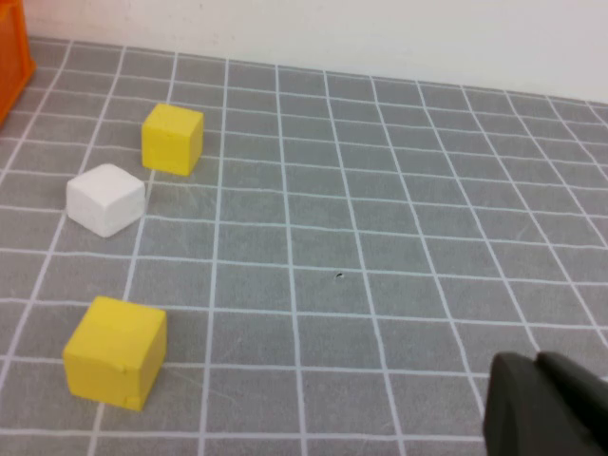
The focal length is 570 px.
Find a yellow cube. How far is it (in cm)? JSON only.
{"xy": [115, 351], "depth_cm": 28.5}
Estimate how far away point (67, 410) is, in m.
0.300
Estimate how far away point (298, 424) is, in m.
0.316
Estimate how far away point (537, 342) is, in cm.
39.2
